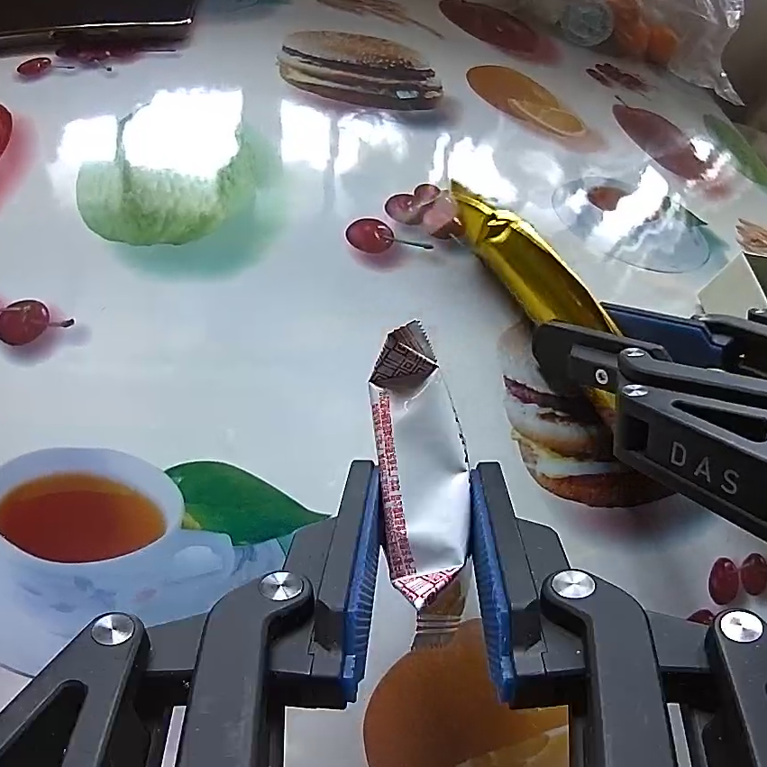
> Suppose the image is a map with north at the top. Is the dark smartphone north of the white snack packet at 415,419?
yes
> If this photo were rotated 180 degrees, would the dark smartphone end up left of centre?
no
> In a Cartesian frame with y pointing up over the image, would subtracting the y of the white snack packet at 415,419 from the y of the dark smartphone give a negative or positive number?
positive
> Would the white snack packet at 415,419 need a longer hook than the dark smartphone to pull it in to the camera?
no
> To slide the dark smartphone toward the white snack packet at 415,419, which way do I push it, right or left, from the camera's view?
right
